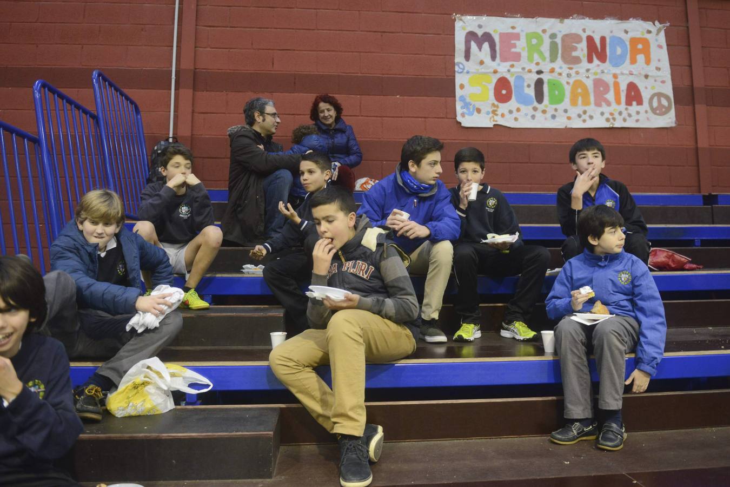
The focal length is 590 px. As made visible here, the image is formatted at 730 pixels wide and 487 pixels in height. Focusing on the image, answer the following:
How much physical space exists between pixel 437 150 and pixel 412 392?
52.1 inches

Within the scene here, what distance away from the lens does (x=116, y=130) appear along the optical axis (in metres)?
4.32

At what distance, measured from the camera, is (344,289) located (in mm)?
2469

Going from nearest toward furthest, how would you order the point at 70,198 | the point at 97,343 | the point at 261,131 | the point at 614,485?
1. the point at 614,485
2. the point at 97,343
3. the point at 70,198
4. the point at 261,131

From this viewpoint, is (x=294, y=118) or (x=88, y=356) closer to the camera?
(x=88, y=356)

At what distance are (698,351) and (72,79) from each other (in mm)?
5145

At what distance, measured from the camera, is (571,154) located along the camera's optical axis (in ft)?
12.0

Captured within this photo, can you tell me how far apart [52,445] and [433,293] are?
6.13ft

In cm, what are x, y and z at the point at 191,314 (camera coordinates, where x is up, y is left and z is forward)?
(-35, 87, 296)

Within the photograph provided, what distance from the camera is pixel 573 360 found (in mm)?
2508

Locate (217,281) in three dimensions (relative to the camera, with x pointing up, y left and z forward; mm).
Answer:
(-212, 830, 3334)

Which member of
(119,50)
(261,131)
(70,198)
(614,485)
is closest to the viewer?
(614,485)

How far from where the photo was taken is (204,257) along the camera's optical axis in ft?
10.6

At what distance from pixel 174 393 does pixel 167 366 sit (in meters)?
0.27

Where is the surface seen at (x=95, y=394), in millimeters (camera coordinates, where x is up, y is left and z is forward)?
(-570, 1020, 2240)

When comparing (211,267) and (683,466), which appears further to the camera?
(211,267)

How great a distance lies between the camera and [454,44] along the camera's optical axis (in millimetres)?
5523

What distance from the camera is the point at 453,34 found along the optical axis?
554 centimetres

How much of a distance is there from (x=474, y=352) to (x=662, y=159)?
3.90 metres

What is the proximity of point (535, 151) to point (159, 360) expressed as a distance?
13.7 ft

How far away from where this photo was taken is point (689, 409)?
8.64 feet

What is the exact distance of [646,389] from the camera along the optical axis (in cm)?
286

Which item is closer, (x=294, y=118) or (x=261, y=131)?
(x=261, y=131)
